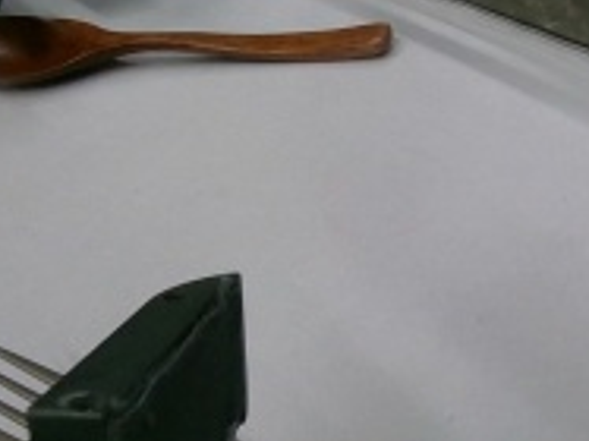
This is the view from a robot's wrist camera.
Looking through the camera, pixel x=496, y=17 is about 0.256 meters away.
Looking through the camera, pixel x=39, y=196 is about 0.247 meters away.
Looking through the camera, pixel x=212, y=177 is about 0.230 meters away.
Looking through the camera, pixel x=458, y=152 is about 0.208 meters away.
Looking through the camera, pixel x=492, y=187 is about 0.193 meters away.
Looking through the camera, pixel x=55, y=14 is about 0.352 meters away.
